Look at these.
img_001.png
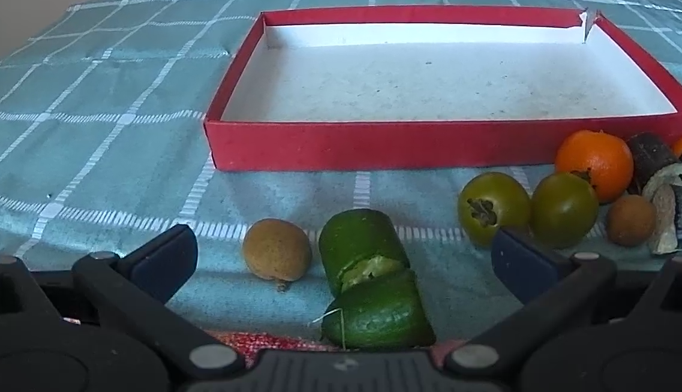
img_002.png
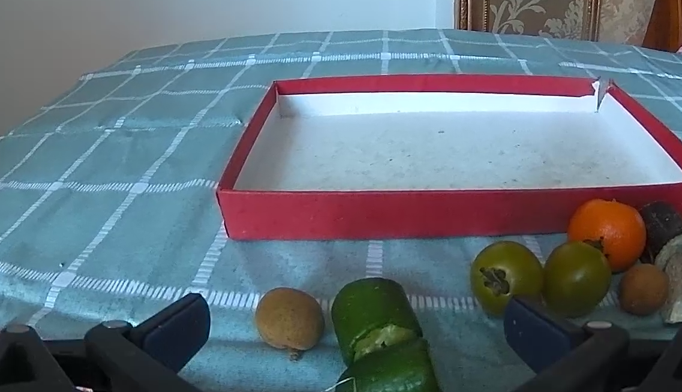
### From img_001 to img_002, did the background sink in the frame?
Yes.

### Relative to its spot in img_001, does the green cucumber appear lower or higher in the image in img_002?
Lower.

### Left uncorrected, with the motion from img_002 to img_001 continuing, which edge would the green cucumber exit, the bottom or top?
Top.

